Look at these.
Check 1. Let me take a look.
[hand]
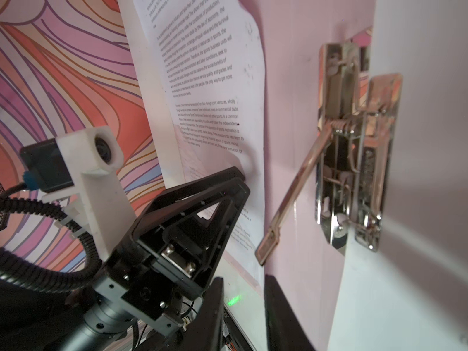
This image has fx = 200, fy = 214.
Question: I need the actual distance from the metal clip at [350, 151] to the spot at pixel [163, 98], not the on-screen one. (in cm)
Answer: Roughly 29.2 cm

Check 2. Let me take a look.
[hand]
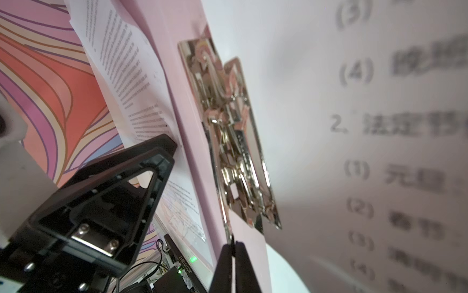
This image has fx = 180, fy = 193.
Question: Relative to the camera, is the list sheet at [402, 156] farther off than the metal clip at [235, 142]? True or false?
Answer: False

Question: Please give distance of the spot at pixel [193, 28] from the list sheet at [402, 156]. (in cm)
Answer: Roughly 8.1 cm

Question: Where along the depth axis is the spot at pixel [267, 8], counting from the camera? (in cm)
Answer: Roughly 4.8 cm

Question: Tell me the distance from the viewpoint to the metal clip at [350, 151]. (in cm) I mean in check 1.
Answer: Roughly 8.8 cm

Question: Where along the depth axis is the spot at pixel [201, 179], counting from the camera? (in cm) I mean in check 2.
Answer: Roughly 13.7 cm

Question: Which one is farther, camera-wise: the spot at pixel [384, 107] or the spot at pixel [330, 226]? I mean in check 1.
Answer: The spot at pixel [330, 226]

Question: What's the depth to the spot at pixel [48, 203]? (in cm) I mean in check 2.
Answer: Roughly 11.3 cm

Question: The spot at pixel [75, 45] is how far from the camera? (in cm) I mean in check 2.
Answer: Roughly 40.2 cm

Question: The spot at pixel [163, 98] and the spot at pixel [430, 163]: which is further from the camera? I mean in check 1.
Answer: The spot at pixel [163, 98]

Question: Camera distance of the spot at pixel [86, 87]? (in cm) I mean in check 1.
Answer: Roughly 43.9 cm

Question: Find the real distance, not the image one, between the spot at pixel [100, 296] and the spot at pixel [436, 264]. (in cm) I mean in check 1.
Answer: Roughly 21.3 cm

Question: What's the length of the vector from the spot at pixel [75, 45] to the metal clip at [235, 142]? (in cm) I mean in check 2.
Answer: Roughly 52.0 cm

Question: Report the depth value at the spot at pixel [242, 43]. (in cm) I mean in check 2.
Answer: Roughly 5.8 cm

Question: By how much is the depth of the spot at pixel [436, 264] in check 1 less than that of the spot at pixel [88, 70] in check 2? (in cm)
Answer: 35.5 cm

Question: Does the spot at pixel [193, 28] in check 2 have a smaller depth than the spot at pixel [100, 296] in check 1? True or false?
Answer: True

